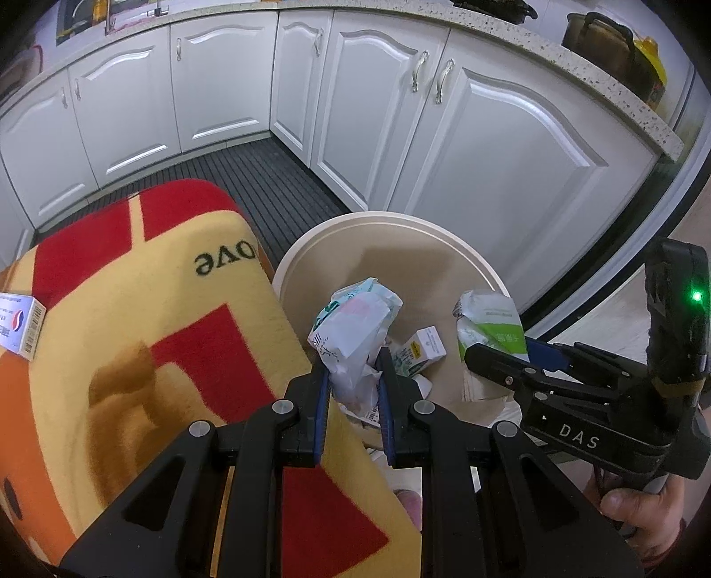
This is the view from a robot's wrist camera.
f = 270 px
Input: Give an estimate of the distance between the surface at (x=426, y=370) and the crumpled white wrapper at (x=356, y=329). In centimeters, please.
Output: 36.3 centimetres
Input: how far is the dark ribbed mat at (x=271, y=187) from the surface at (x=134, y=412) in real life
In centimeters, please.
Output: 104.8 centimetres
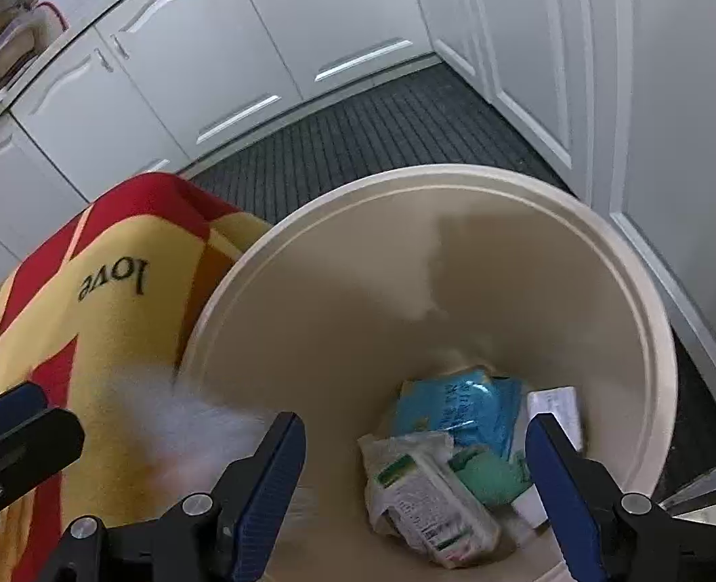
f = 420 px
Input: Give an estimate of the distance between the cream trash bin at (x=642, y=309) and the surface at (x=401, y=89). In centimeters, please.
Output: 127.9 centimetres
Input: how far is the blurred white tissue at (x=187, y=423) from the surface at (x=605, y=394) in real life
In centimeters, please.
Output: 25.8 centimetres
